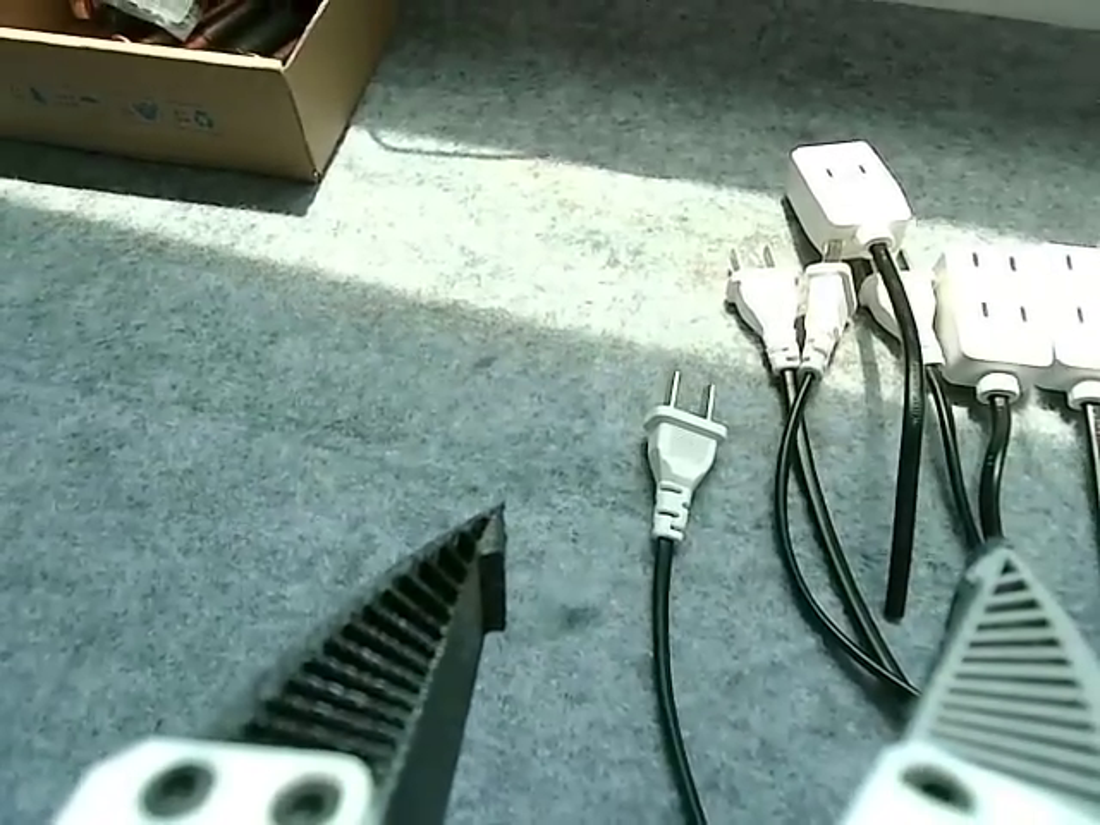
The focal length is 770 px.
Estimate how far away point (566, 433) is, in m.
0.242
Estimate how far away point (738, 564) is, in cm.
22.0
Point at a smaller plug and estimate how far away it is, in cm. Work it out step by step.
Pixel: (762, 293)
Edge pixels: (736, 310), (798, 310)
Size in pixels = 798 - 736 = 62 px
Actual size ≈ 2.0 cm
Distance from the camera = focal length · actual size / size in pixels = 770 · 2.0 / 62 = 24.8 cm
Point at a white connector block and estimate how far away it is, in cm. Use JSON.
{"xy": [990, 308], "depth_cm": 24.6}
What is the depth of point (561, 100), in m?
0.331
